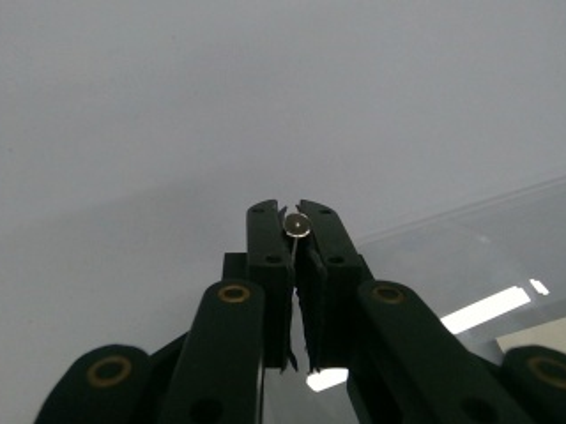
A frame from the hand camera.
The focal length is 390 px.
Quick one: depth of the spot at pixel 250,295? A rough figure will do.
73 mm

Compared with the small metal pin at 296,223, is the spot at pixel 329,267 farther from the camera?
nope

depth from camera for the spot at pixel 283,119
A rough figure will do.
188 mm

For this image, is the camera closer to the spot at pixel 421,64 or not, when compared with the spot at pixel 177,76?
nope

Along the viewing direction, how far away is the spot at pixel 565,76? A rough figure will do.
236 mm

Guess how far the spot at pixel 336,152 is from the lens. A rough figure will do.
184 mm

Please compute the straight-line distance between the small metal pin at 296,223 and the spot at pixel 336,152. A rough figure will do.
90 mm

